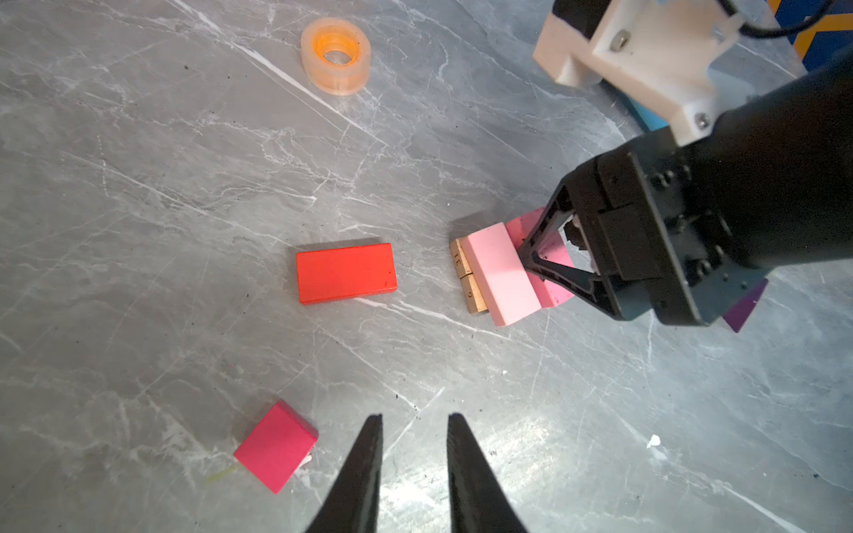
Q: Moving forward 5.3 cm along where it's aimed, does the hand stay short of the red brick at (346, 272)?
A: yes
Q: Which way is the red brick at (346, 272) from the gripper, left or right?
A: left
